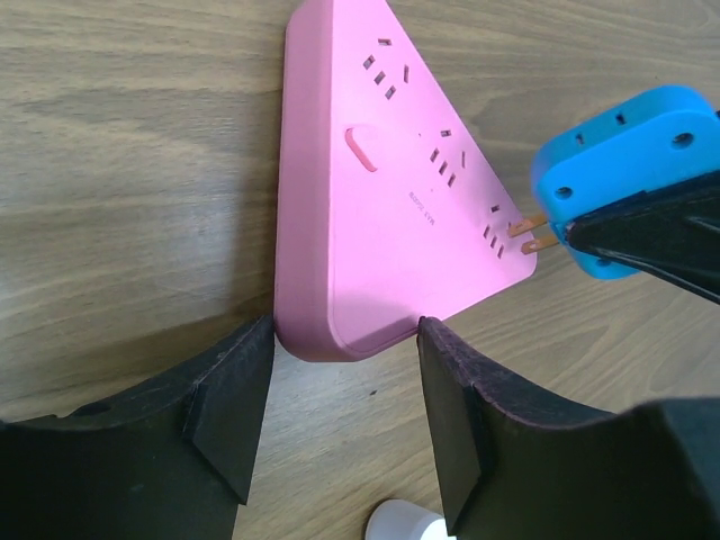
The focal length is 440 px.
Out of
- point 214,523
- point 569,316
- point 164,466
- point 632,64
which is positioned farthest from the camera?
point 632,64

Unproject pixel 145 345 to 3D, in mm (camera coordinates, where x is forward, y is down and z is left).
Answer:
(145, 23, 72)

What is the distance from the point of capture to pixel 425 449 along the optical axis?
217 millimetres

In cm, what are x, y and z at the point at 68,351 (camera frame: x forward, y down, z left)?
(13.3, 2.3, 9.0)

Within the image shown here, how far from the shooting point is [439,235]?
165 millimetres

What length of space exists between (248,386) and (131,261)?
0.200 ft

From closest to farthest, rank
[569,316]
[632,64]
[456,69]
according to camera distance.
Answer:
[456,69], [569,316], [632,64]

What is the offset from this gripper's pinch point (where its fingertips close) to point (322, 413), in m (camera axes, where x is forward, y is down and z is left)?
(0.034, 0.041, 0.011)

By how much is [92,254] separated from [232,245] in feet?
0.145

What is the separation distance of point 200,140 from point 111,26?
4.1 centimetres

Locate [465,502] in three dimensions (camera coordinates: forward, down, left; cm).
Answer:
(8.6, 4.5, -2.0)

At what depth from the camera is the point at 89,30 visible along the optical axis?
5.27 inches

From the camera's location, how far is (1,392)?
0.407ft

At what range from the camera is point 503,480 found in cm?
6.5

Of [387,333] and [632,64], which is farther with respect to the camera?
[632,64]

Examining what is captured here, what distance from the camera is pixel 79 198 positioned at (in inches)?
5.25

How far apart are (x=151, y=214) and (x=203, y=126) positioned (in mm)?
36

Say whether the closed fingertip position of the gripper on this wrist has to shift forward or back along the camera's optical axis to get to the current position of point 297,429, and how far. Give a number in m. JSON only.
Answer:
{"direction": "forward", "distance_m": 0.028}

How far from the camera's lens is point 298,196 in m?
0.141

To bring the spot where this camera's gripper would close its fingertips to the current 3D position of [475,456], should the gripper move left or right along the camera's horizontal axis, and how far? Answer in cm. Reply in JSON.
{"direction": "right", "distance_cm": 2.6}

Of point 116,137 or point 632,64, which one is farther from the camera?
point 632,64

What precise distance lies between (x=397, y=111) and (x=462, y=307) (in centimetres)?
7.7

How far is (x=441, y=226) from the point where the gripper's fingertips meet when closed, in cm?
5.2

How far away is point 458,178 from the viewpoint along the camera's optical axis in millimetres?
177

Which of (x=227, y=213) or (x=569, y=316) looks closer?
(x=227, y=213)

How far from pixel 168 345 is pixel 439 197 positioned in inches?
4.36

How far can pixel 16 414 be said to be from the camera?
0.413ft
